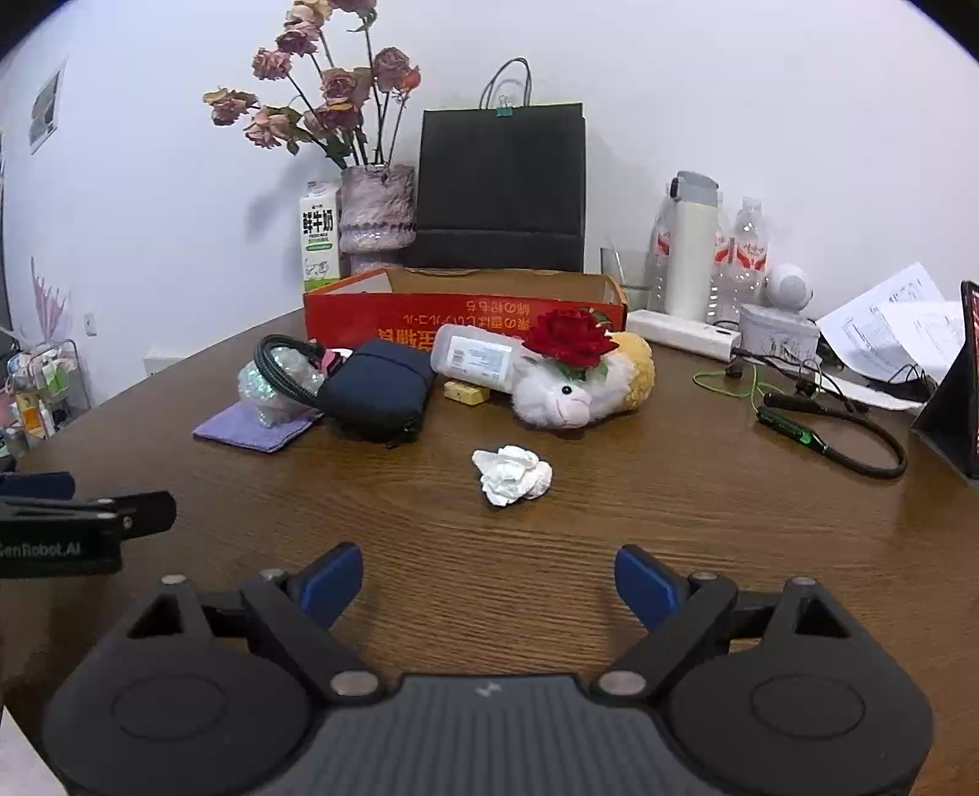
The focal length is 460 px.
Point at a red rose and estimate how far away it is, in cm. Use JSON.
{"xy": [569, 335], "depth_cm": 28.8}
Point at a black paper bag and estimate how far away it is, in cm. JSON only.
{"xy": [501, 178], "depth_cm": 58.2}
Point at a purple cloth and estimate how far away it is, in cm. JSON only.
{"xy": [236, 427], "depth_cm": 31.2}
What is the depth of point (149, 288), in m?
0.965
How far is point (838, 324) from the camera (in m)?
0.563
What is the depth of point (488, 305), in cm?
40.9
